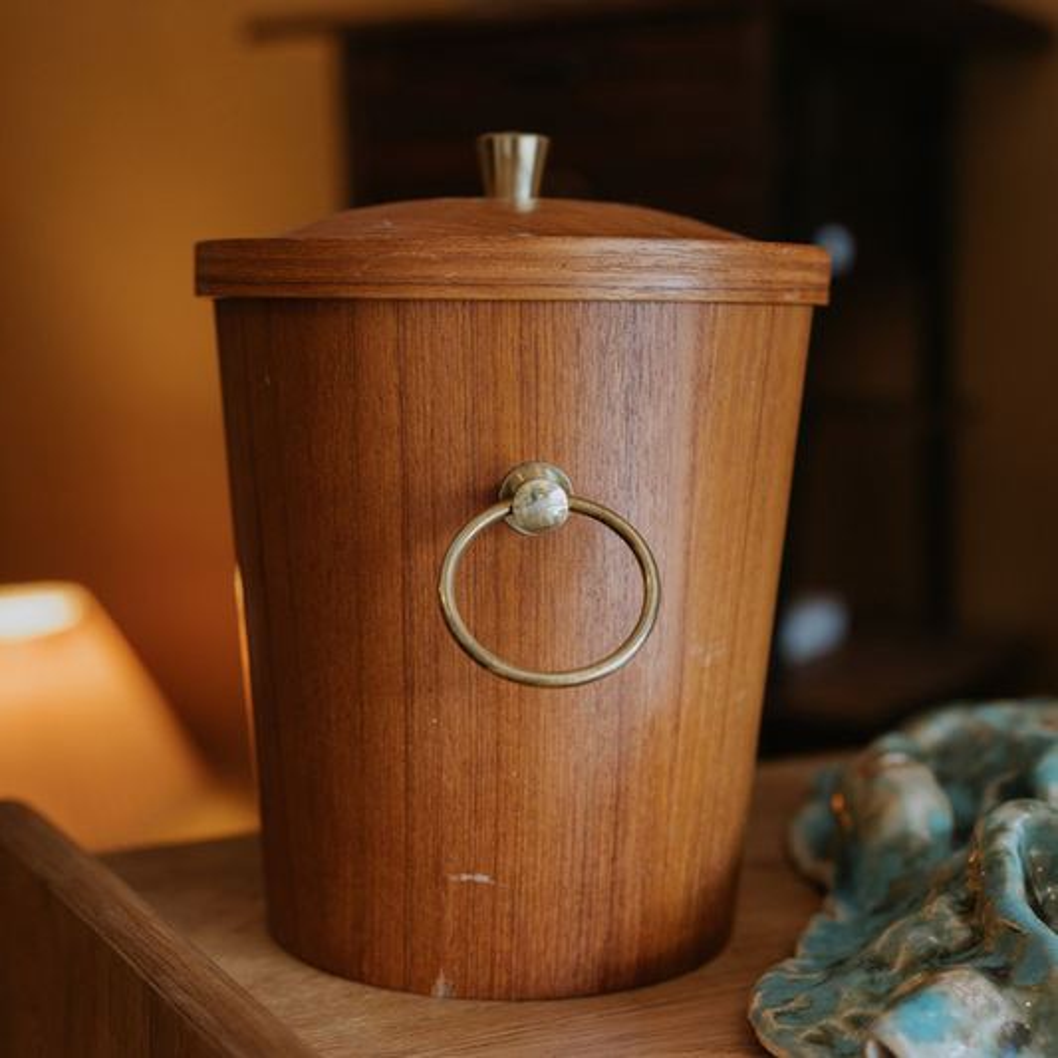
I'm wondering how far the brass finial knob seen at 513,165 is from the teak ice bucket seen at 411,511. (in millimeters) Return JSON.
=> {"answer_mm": 118}
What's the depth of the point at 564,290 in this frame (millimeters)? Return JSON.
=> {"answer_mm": 603}
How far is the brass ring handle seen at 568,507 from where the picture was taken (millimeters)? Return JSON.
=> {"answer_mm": 605}
